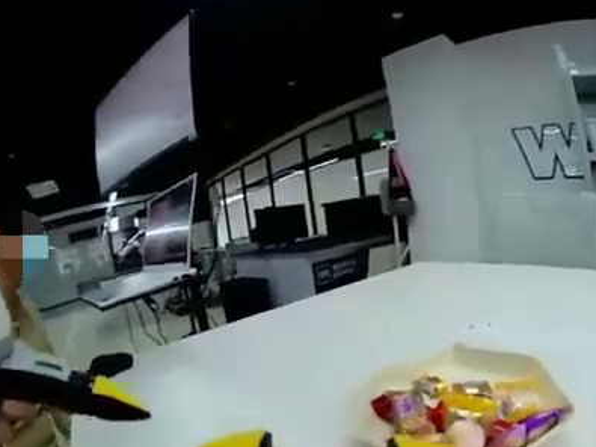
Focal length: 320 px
**What's the front-to-back distance from the point at (x=397, y=192) to the point at (x=353, y=236), relative to the camera? Use meters. Answer in JSON.**
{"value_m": 0.44}

**Give the depth of the tray near (x=491, y=358) relative to the camera. Use meters. Answer in JSON.**
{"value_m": 0.29}

**the point at (x=474, y=209) further than 6m from cam
Answer in JSON.**
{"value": false}

**Quick one: depth of the point at (x=397, y=156)? Use meters. Answer in JSON.**
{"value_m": 2.67}

**camera-to-point at (x=574, y=147) minus camera-to-point at (x=331, y=348)? Use meters. Answer in JSON.**
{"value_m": 1.21}

**What's the camera's distance to the point at (x=519, y=109)? Use meters. Answer in JSON.**
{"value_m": 1.99}

**Tell me how far it is between the tray near (x=491, y=358) and the point at (x=397, y=192). Use meters. Answer in JSON.**
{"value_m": 2.43}

